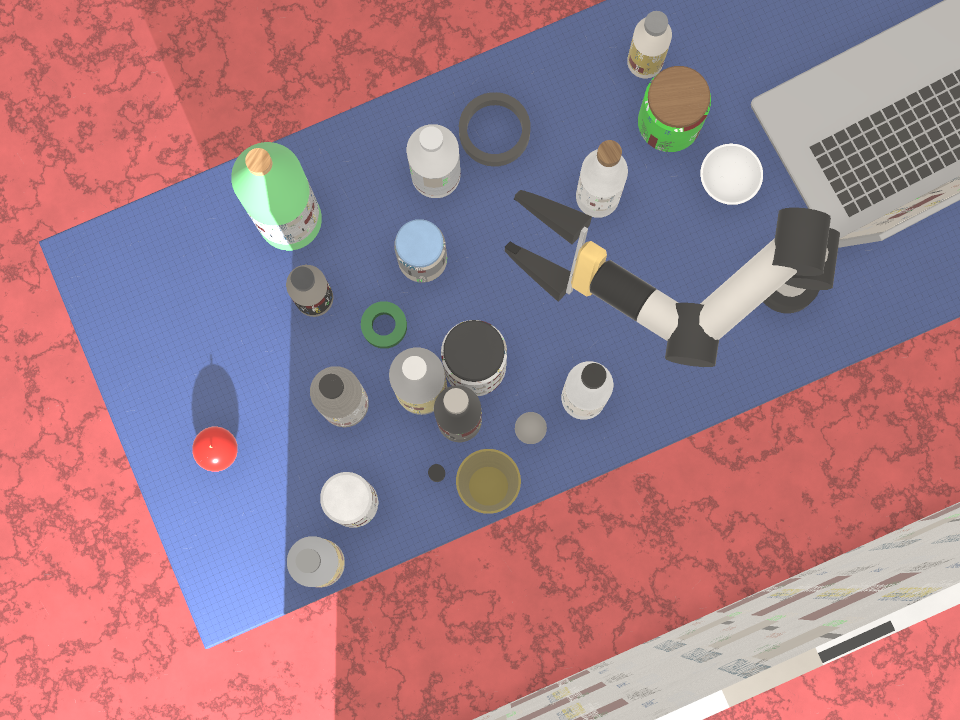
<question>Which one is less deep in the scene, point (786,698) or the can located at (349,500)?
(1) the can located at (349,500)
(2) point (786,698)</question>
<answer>1</answer>
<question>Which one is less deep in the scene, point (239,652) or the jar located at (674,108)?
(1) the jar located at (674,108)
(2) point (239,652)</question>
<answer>1</answer>
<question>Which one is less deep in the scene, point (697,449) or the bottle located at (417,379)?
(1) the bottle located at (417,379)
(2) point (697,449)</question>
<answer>1</answer>
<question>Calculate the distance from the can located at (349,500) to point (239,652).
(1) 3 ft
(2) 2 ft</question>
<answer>1</answer>
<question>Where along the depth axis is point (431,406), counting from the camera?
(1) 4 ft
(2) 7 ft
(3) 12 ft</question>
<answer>2</answer>
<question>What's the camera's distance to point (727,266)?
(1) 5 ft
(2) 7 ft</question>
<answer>2</answer>
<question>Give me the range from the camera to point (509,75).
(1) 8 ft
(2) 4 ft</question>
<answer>1</answer>
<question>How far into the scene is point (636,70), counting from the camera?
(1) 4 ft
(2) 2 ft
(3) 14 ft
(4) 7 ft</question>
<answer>4</answer>
